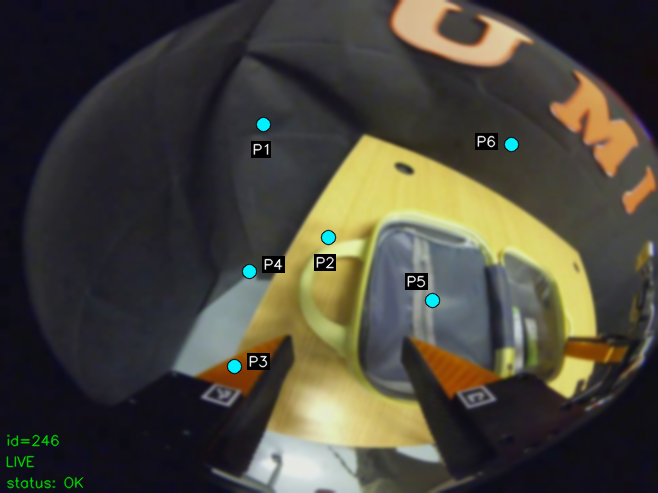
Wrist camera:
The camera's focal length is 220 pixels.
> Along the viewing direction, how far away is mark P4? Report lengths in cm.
About 106.2 cm from the camera.
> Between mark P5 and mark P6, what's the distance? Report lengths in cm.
It's about 56.5 cm.
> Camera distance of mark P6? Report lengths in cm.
Depth: 38.7 cm.
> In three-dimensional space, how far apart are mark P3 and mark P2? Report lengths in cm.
That's roughly 25.9 cm.
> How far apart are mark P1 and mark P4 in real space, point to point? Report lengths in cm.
Somewhere around 78.9 cm.
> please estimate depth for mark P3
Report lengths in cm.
9.6 cm from the camera.
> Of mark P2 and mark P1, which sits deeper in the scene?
Mark P1, I'd say.
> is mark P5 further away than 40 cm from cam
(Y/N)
N.
